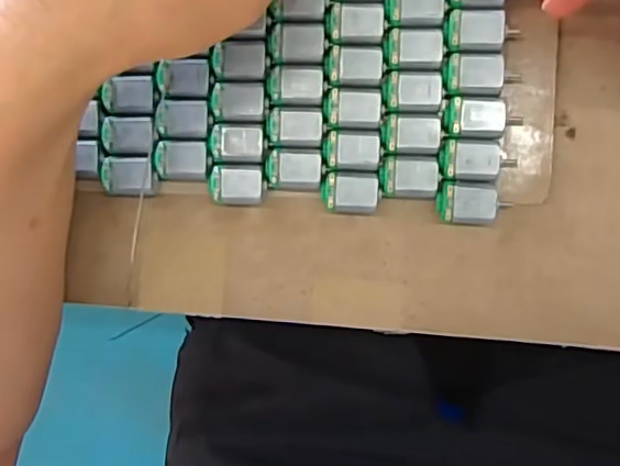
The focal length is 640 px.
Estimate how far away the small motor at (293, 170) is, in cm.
30.9
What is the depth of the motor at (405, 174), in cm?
30.4
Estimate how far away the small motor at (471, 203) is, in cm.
30.0
